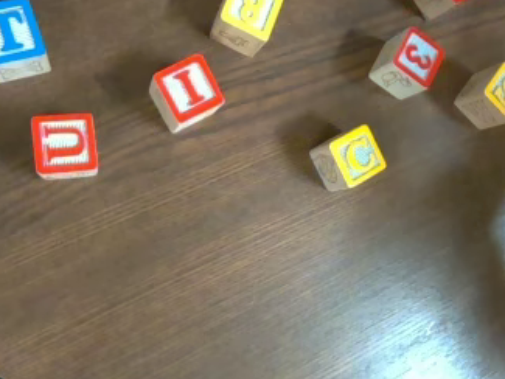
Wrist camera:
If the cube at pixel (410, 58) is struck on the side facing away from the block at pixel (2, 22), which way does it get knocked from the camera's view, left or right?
left
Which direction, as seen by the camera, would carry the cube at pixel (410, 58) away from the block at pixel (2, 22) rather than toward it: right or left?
right
